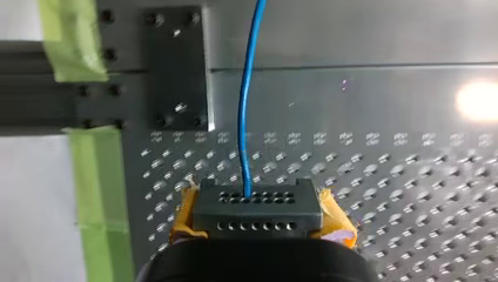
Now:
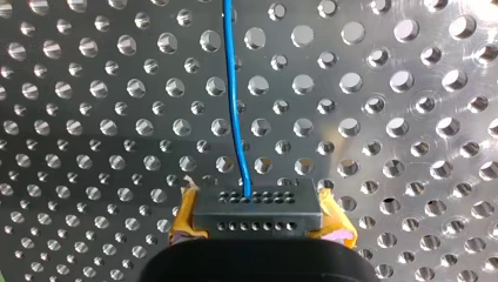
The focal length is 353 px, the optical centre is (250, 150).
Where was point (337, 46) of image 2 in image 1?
[386, 224]
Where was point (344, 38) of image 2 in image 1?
[390, 221]
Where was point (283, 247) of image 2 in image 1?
on the gripper
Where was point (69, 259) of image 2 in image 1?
out of view
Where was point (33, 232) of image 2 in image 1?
out of view
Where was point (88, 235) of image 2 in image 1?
out of view
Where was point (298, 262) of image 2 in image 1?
on the gripper
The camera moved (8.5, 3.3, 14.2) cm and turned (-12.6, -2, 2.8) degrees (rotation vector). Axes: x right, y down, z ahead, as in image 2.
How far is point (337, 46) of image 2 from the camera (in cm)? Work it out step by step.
Same point in image 1: (386, 224)
Lens distortion: small
Corrected for the turn = (386, 224) rotated by (12.6, 2, -2.8) degrees = (399, 139)
Shift in y = 139 - 46 = 93 px
Pixels from centre = 139 - 150 = -11 px
Depth = (focal length * move down - pixels from centre * move ahead) / shift = (353 * 3.3 - (-11) * 14.2) / 93 = (1164.9 - (-156.2)) / 93 = 1321.1 / 93 = 14.2 cm
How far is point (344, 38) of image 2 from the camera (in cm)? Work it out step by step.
Same point in image 1: (390, 221)
Lens distortion: small
Corrected for the turn = (390, 221) rotated by (12.6, 2, -2.8) degrees = (403, 136)
Shift in y = 136 - 38 = 98 px
Pixels from centre = 136 - 150 = -14 px
Depth = (focal length * move down - pixels from centre * move ahead) / shift = (353 * 3.3 - (-14) * 14.2) / 98 = (1164.9 - (-198.8)) / 98 = 1363.7 / 98 = 13.9 cm
